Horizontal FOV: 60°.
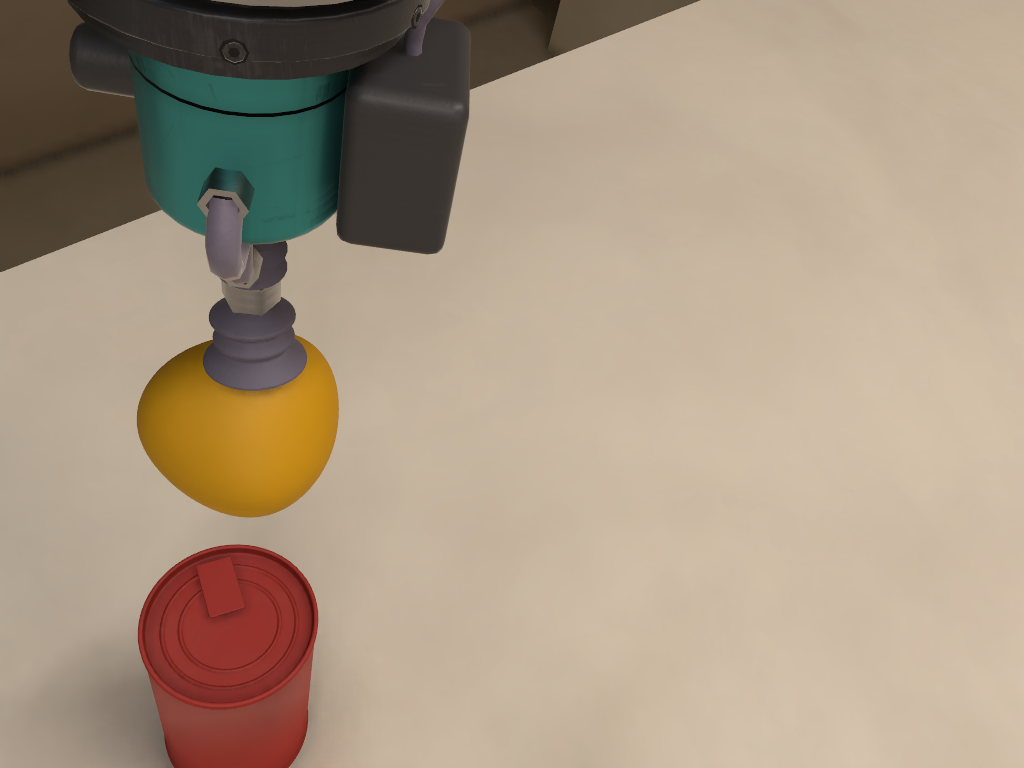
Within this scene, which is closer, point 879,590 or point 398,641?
point 398,641

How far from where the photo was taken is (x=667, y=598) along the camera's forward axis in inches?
21.08

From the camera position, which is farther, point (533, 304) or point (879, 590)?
point (533, 304)

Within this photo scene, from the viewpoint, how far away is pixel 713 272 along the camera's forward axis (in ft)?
2.42

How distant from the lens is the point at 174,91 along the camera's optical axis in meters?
0.15

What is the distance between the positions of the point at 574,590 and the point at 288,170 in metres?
0.40

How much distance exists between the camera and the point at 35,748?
41.5 cm

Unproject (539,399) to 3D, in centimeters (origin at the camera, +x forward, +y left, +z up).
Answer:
(61.2, -1.9, -1.1)

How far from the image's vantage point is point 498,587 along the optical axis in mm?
517

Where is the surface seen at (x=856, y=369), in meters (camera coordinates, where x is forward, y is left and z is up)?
(0.699, -0.270, 0.011)

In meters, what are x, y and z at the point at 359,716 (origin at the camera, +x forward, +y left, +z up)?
(0.455, 0.078, -0.169)

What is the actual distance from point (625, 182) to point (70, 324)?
46.3cm

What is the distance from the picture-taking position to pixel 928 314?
76.2 cm

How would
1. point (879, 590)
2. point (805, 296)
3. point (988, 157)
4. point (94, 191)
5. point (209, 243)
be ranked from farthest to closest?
point (94, 191), point (988, 157), point (805, 296), point (879, 590), point (209, 243)

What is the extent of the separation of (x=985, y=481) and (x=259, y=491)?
596 millimetres

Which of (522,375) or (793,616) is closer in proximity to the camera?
(793,616)

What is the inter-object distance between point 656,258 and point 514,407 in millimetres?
211

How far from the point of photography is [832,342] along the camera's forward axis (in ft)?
2.34

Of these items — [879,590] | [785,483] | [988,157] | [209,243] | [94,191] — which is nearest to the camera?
[209,243]

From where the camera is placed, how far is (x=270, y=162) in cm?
16.0

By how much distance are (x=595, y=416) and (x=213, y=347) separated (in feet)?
1.37

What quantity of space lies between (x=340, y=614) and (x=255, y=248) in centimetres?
33.8

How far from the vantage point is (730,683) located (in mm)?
509
